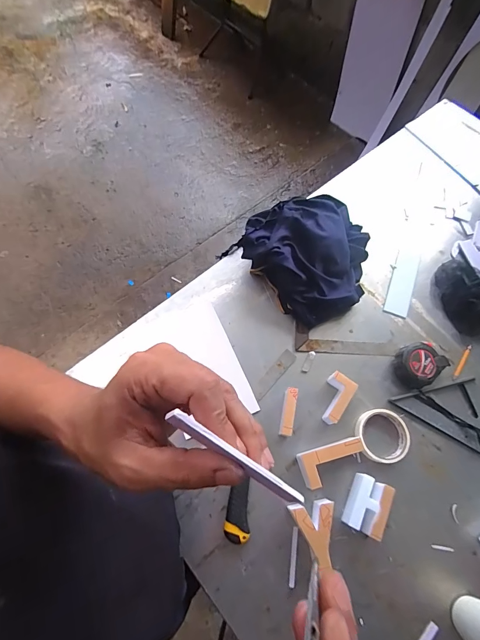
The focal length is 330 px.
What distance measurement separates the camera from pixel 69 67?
2175 millimetres

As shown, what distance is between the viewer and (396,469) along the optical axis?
1.967 feet

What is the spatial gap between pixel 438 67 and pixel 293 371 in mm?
1620

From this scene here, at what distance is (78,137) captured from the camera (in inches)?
76.30

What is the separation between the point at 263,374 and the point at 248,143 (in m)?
1.674

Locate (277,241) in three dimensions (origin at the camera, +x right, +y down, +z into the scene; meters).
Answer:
(0.073, -0.153, 0.650)

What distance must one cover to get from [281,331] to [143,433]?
0.516 meters

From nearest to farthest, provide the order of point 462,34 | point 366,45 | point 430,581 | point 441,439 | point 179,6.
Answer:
point 430,581 < point 441,439 < point 462,34 < point 366,45 < point 179,6

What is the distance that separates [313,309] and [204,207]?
4.151 feet

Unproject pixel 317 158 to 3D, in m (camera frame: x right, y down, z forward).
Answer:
(0.428, -0.889, 1.832)

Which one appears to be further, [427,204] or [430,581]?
[427,204]

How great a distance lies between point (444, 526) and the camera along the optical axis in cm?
57.2

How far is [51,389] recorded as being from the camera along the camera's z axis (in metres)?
0.256

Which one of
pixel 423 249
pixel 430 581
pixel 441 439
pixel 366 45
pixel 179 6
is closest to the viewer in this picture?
pixel 430 581

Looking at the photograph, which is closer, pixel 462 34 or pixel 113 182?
pixel 462 34

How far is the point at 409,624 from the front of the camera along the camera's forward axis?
0.513 meters

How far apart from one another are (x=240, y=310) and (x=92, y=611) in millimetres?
519

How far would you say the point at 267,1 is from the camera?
1.626 meters

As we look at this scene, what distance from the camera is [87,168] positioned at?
6.131ft

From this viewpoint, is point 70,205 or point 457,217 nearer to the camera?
point 457,217

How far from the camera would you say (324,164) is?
1.811 m

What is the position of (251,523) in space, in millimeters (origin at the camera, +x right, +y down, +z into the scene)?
(19, 337, 552)

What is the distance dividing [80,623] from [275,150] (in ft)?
6.681
